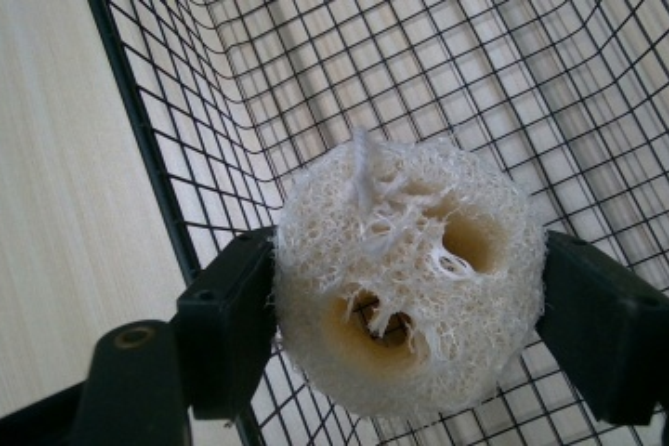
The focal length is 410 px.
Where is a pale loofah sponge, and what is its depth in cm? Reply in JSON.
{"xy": [411, 233], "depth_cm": 7.0}
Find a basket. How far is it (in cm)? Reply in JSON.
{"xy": [597, 93], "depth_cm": 16.0}
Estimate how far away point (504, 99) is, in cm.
16.6
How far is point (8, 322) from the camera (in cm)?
19.2
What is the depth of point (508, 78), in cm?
16.6
